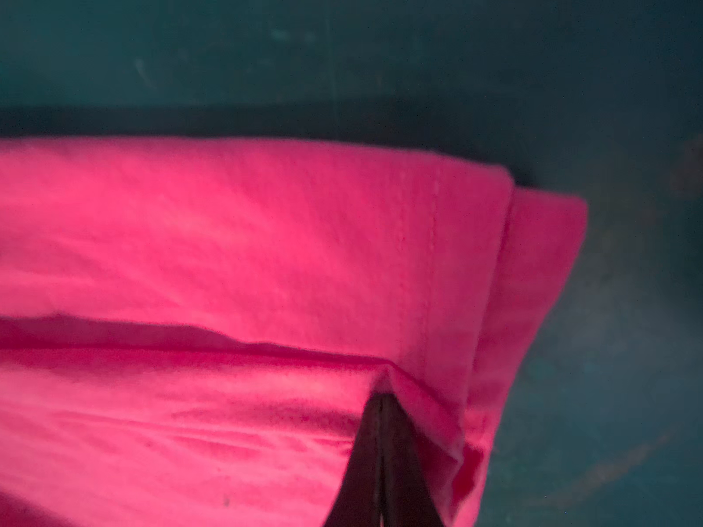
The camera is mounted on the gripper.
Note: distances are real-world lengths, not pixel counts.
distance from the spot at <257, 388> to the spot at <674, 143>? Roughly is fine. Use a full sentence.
The vector from the spot at <257, 388> to the spot at <674, 143> has a length of 12 cm.
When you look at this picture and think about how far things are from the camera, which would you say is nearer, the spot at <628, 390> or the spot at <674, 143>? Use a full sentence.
Measured from the camera, the closer of the spot at <628, 390> and the spot at <674, 143> is the spot at <674, 143>.
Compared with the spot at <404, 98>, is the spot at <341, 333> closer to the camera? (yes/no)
No.
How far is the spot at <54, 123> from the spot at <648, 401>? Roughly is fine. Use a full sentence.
The spot at <54, 123> and the spot at <648, 401> sit about 17 cm from each other.
